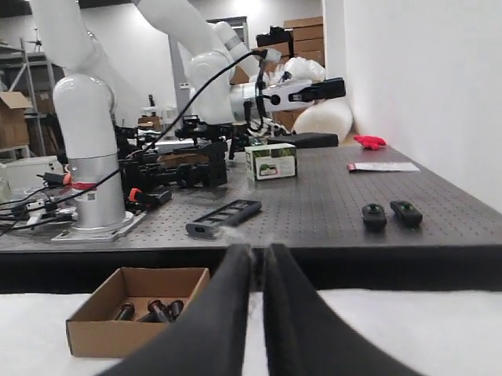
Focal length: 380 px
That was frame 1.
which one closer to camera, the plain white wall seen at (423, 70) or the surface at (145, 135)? Of the plain white wall seen at (423, 70) and the surface at (145, 135), the camera is closer to the plain white wall seen at (423, 70).
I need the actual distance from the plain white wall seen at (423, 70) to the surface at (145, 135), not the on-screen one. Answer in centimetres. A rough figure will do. A string stretched from the plain white wall seen at (423, 70) to the surface at (145, 135) would measure 97 cm.
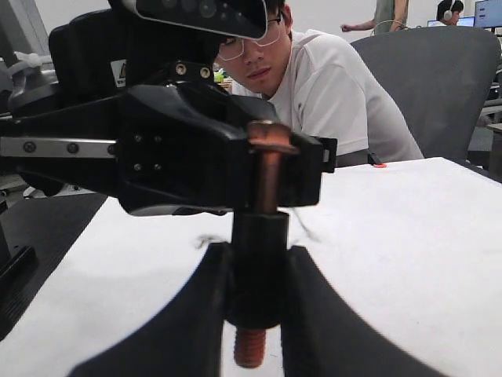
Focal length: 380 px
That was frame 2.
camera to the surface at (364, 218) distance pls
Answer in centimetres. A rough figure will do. From where the picture was taken, the surface at (364, 218) is about 49 cm away.
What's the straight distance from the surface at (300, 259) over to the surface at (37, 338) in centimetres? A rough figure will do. The surface at (300, 259) and the surface at (37, 338) are 30 cm apart.
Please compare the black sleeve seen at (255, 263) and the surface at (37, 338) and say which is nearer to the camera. Of the two, the black sleeve seen at (255, 263) and the surface at (37, 338), the one nearest the camera is the black sleeve seen at (255, 263).
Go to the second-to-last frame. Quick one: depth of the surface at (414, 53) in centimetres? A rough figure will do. Looking through the camera, the surface at (414, 53) is about 119 cm away.
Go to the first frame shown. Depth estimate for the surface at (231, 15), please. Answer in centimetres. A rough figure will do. The camera is separated from the surface at (231, 15) by 545 cm.
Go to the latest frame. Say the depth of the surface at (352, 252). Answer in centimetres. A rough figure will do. From the lens, the surface at (352, 252) is about 41 cm away.
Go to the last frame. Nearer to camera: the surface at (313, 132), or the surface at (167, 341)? The nearer to the camera, of the surface at (313, 132) and the surface at (167, 341), is the surface at (167, 341).
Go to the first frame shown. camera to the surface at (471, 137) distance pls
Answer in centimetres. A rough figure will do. The distance from the camera to the surface at (471, 137) is 84 cm.
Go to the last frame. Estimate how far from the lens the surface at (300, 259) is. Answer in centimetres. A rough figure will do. The distance from the camera to the surface at (300, 259) is 11 cm.
